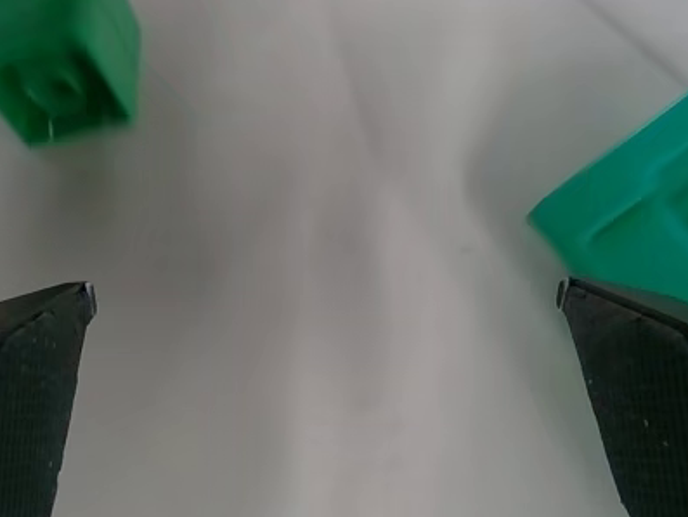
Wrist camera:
Please report the distance between the lens and the brick seen at (51, 42). A rough figure will do.
Answer: 16 cm
depth of point (292, 313)
A rough figure will do.
Answer: 19 cm
Camera-to-point (350, 30) range? A rough figure will do.
Answer: 26 cm
Point (16, 316) is how far from the camera? A rough figure will do.
Answer: 8 cm
